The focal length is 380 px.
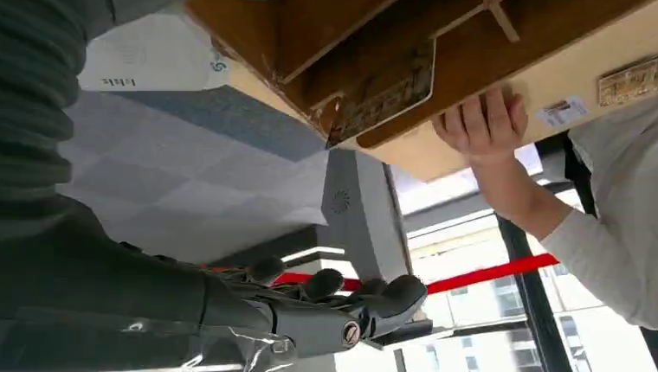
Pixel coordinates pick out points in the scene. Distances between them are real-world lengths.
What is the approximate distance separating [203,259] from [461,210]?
2.77 metres

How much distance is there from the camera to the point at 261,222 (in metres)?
3.26

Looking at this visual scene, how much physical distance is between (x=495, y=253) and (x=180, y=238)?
9.870ft

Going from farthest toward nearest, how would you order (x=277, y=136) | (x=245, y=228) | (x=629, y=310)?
(x=245, y=228)
(x=277, y=136)
(x=629, y=310)

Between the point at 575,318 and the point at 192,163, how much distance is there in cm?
320.4

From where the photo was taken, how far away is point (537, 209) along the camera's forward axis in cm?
66.8

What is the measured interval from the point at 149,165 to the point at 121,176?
20.2 centimetres

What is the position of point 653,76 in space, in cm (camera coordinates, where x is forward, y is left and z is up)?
(46.0, -39.5, 13.4)

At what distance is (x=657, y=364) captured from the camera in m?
2.60

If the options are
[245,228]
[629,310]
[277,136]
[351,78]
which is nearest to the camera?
[351,78]

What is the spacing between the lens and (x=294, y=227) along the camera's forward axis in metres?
3.54

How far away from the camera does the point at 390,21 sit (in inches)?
7.26

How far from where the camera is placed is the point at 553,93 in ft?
1.57

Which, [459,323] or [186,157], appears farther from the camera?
[459,323]

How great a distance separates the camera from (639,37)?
0.40m

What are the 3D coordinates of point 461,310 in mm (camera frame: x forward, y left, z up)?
(3709, -1315, -1240)

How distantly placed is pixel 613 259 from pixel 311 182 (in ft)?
6.74

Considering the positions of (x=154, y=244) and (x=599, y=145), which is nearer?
(x=599, y=145)

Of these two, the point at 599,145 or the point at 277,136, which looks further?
the point at 277,136

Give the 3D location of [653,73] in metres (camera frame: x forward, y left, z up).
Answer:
(0.455, -0.390, 0.135)

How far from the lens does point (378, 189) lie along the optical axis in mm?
1552

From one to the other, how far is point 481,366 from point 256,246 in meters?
2.47

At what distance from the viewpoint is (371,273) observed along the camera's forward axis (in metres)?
1.31
